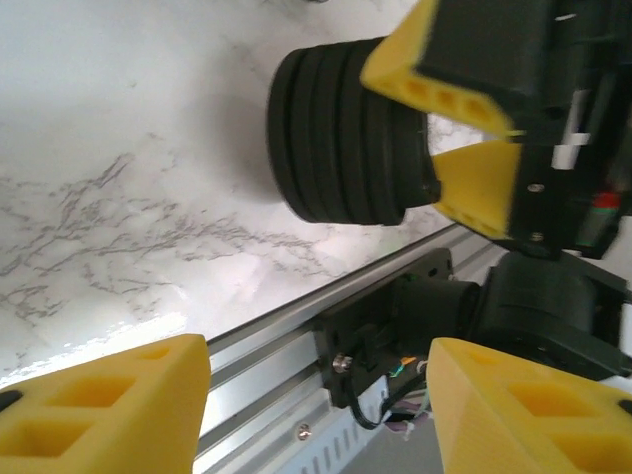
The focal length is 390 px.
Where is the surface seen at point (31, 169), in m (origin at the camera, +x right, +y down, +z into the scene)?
(-0.110, -0.026, 0.148)

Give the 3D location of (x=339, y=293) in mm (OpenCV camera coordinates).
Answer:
(17, 41, 281)

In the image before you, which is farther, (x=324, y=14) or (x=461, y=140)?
(x=461, y=140)

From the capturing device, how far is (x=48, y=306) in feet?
0.499

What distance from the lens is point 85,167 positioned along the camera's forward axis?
0.162 metres

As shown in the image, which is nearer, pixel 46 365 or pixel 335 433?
pixel 46 365

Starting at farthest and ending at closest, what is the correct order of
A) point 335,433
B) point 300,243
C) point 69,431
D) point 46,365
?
point 335,433, point 300,243, point 46,365, point 69,431

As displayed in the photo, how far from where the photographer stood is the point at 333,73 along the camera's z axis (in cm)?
16.3

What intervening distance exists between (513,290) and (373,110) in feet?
0.503

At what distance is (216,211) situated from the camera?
0.208 metres

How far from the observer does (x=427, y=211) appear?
38.1cm

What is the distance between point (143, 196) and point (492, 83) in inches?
5.91

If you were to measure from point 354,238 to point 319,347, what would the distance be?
0.084 meters

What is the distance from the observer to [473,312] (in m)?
0.276

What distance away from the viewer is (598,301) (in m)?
0.233

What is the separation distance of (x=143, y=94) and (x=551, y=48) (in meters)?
0.164

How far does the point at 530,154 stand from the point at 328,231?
0.132 m

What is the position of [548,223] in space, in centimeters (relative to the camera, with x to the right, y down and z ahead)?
(11.1, -0.6, 18.5)

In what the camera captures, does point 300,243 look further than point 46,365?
Yes

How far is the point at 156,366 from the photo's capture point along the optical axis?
0.073 meters

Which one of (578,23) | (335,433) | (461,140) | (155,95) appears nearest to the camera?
(578,23)

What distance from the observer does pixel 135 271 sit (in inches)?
6.97

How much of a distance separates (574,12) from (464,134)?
0.358m
